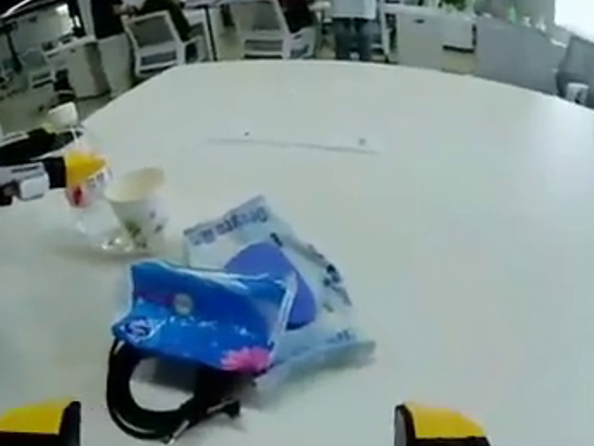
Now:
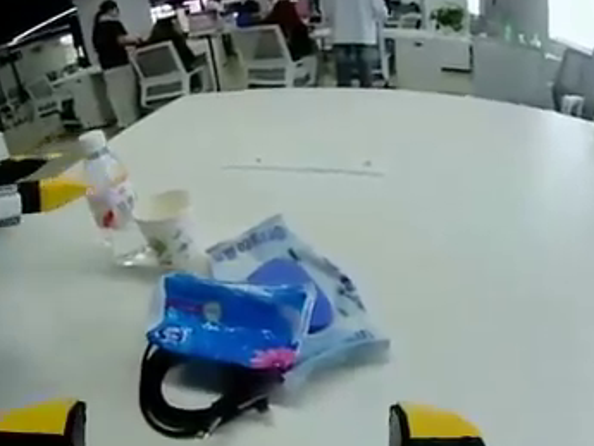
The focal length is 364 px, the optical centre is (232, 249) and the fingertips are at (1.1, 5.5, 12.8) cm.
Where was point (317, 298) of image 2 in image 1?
[298, 292]
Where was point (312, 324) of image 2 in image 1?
[291, 321]
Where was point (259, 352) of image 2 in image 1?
[230, 352]
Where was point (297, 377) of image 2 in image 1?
[272, 380]
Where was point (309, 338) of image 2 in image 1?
[287, 335]
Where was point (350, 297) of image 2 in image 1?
[336, 289]
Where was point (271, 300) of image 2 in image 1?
[246, 293]
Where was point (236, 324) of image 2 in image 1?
[209, 318]
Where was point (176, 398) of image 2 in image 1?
[144, 398]
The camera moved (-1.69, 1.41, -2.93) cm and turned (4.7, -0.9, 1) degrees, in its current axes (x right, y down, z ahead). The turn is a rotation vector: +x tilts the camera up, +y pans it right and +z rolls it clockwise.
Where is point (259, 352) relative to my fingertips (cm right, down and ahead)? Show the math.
Same point in image 1: (230, 352)
Lens distortion: small
Corrected for the turn = (230, 352) rotated by (-4.7, 0.9, -1) degrees = (238, 385)
Parallax in y = 385 - 352 = 33 px
Pixels from centre = 385 - 249 = 136 px
Depth = (focal length * move down - pixels from centre * move ahead) / parallax = (364 * 1.41 - 136 * (-2.93)) / 33 = (513.24 - (-398.48)) / 33 = 911.72 / 33 = 27.6 cm
Right of the camera: about 2.0 cm
Down from the camera: about 8.0 cm
Offset = (right, down, depth) - fingertips = (2.0, 8.0, 27.6) - (1.1, 5.5, 12.8) = (0.9, 2.5, 14.8) cm
Would closing now pinch that exact spot? no
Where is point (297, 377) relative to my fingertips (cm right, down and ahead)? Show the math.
Same point in image 1: (272, 380)
Lens distortion: small
Corrected for the turn = (272, 380) rotated by (-4.7, 0.9, -1) degrees = (282, 414)
Parallax in y = 414 - 377 = 37 px
Pixels from centre = 414 - 249 = 165 px
Depth = (focal length * move down - pixels from centre * move ahead) / parallax = (364 * 1.41 - 165 * (-2.93)) / 37 = (513.24 - (-483.45)) / 37 = 996.69 / 37 = 26.9 cm
Right of the camera: about 5.0 cm
Down from the camera: about 10.1 cm
Offset = (right, down, depth) - fingertips = (5.0, 10.1, 26.9) - (1.1, 5.5, 12.8) = (3.9, 4.6, 14.1) cm
Would closing now pinch that exact spot? no
